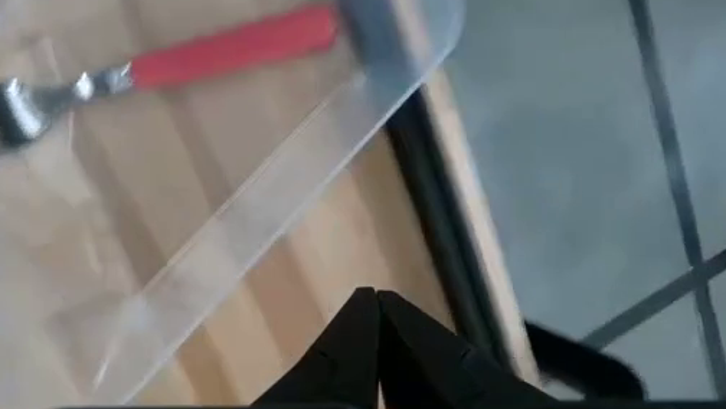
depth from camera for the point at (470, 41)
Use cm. 125.2 cm
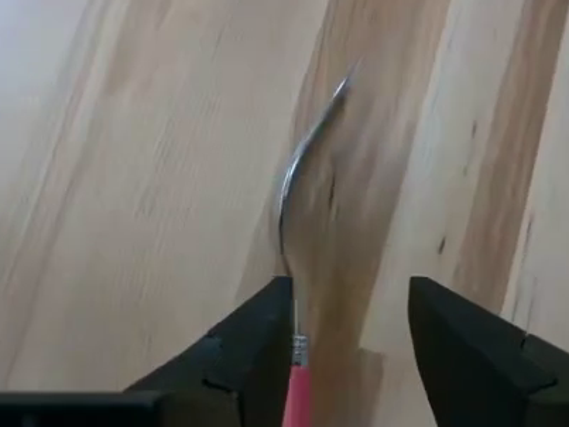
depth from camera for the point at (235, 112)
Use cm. 16.4 cm
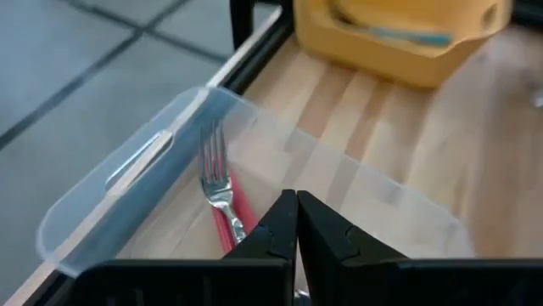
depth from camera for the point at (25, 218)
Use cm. 108.1 cm
